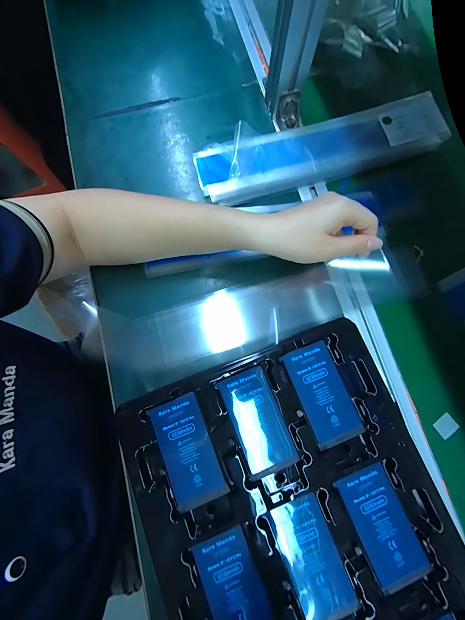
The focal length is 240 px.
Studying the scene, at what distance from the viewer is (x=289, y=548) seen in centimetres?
20.5

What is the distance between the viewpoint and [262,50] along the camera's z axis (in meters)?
0.40

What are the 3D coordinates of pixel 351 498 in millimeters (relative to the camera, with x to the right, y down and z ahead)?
(97, 153, 197)

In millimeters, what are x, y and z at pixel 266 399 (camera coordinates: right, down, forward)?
(30, 79, 212)

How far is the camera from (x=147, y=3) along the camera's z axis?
407 millimetres

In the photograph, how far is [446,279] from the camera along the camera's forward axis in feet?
1.03

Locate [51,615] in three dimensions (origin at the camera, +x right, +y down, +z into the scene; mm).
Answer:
(-126, 213, 168)

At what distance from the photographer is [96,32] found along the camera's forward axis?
392mm

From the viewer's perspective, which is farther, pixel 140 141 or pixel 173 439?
pixel 140 141

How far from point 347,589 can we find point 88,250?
0.39m

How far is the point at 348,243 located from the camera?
0.24 m

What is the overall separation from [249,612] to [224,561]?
0.122ft

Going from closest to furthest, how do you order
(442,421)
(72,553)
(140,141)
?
(72,553) < (442,421) < (140,141)

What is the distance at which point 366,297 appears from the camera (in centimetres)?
30.5

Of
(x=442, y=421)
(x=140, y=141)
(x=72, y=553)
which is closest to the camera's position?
(x=72, y=553)

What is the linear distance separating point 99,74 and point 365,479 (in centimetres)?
61.9

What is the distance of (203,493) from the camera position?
0.20m

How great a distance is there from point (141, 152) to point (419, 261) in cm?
41.5

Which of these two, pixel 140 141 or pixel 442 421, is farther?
pixel 140 141

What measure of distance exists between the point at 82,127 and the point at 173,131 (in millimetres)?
134

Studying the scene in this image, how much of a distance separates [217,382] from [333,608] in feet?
0.61

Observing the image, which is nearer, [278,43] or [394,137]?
[278,43]

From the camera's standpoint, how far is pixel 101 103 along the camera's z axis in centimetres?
36.4
